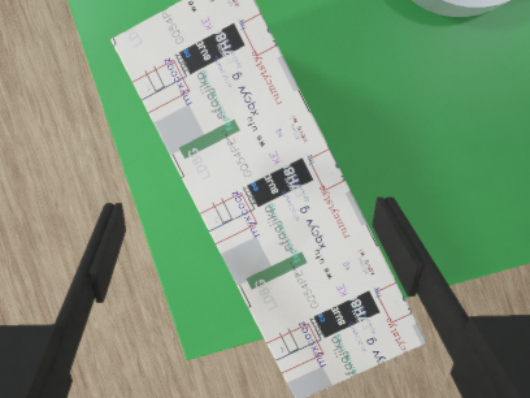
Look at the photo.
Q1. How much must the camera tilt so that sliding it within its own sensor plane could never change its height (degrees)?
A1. About 9°

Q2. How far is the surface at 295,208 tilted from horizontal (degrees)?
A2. About 0°

